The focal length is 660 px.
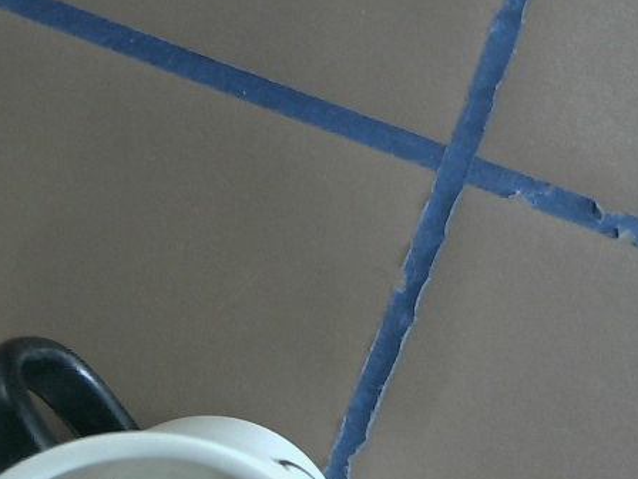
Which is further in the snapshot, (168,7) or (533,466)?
(168,7)

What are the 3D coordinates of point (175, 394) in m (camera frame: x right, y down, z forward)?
(-0.046, 0.050, 0.211)

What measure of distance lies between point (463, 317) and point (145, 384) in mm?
105

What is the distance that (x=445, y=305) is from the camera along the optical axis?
21.6 cm

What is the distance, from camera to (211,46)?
23.0cm

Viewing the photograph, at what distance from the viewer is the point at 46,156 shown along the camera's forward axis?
22.3 centimetres

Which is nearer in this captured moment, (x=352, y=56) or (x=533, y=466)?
(x=533, y=466)

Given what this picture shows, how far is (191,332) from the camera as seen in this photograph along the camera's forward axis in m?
0.214

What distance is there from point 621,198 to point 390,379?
97 millimetres

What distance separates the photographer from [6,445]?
14.3 cm

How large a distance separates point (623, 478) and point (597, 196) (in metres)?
0.091

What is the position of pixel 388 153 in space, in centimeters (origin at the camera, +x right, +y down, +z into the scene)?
(2.3, -2.9, 22.4)

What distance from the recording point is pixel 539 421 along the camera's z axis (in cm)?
21.0

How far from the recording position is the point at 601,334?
214mm

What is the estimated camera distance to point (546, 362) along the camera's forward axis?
0.213 m

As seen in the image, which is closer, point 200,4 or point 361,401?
point 361,401

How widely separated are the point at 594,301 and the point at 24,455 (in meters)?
0.173

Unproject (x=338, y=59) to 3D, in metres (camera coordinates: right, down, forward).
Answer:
(0.007, -0.062, 0.229)

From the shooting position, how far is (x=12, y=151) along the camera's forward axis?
224mm

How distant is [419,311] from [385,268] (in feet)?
0.058
